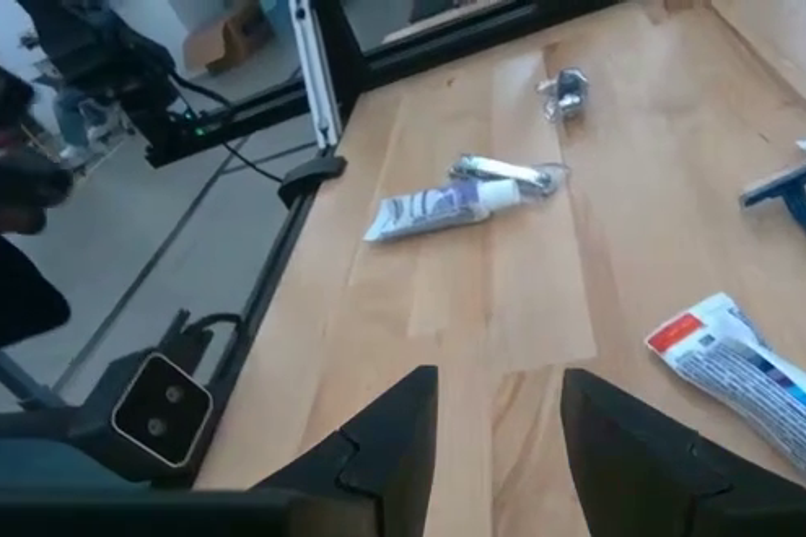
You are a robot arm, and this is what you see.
<question>If one arm comes in from the left edge of the photo and another from the right, which arm is nearer to the tube, left or right?</question>
<answer>right</answer>
<question>From which side should air be blown at the tube to move it away from the photo's middle, right or left?</question>
<answer>left</answer>
